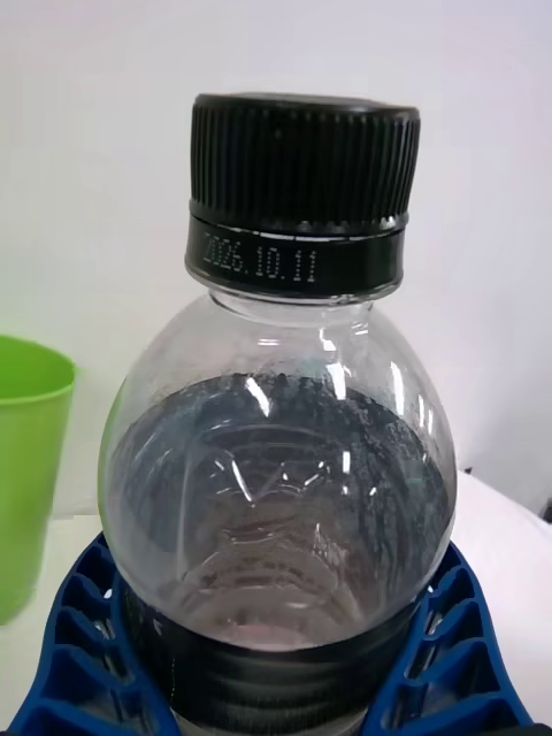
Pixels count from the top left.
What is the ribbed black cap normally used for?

It is normally used to seal a container so that its contents do not spill.

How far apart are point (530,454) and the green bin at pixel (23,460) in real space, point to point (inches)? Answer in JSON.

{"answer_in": 49.3}

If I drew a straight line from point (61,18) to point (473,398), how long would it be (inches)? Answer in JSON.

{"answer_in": 35.6}

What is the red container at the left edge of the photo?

The container there is green, not red.

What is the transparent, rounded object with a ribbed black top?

A plastic bottle.

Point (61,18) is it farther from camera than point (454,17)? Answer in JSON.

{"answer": false}

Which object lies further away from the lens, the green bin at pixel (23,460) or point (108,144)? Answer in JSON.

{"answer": "point (108,144)"}

